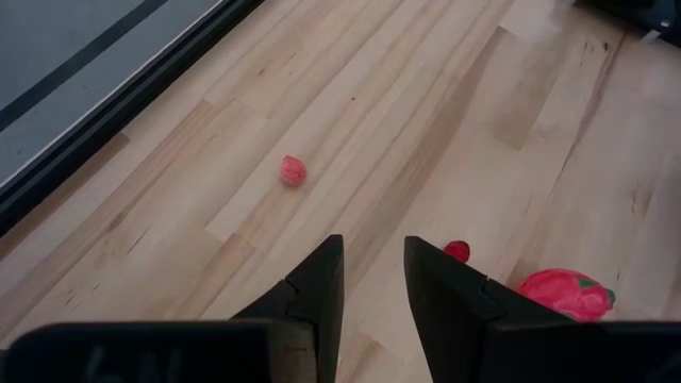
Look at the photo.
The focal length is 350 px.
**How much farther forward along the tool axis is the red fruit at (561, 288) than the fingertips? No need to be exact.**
Around 5 in to go.

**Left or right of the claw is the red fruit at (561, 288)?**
That's right.

